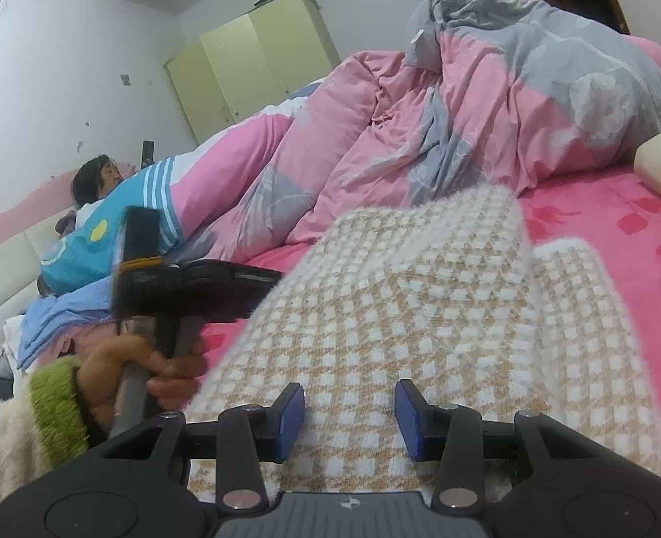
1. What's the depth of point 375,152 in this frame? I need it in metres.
0.67 m
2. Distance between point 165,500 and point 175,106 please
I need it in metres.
2.70 m
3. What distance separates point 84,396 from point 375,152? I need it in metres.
0.61 m
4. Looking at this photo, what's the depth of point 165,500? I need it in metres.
0.05 m
